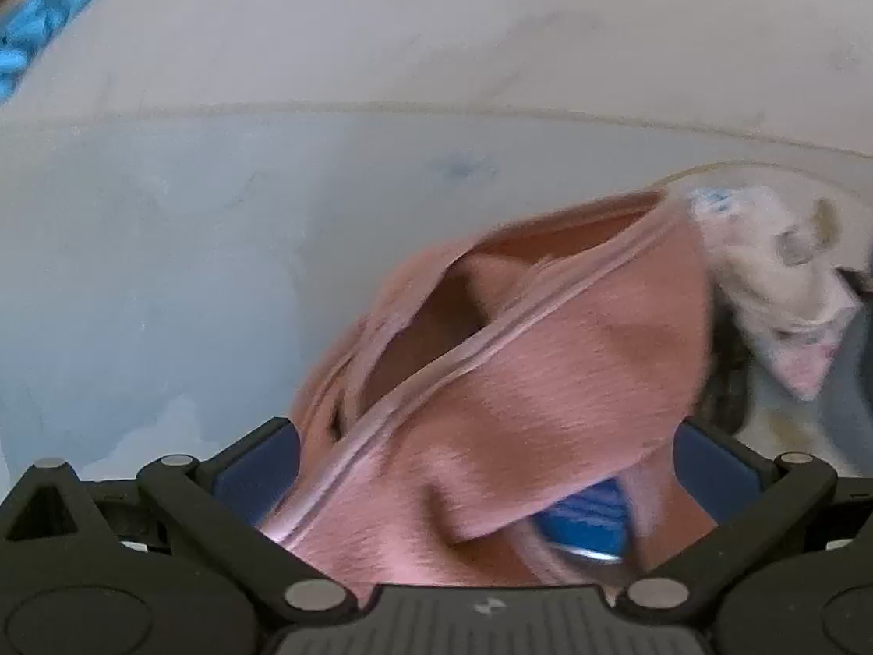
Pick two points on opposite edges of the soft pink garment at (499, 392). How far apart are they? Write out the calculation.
Physical size ≈ 14.2 cm
Edge pixels: (295, 403), (701, 383)
Size in the image = √((701 - 295)² + (403 - 383)²) = 406 px
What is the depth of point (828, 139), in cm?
30.8
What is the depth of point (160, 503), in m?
0.07
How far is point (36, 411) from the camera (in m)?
0.21
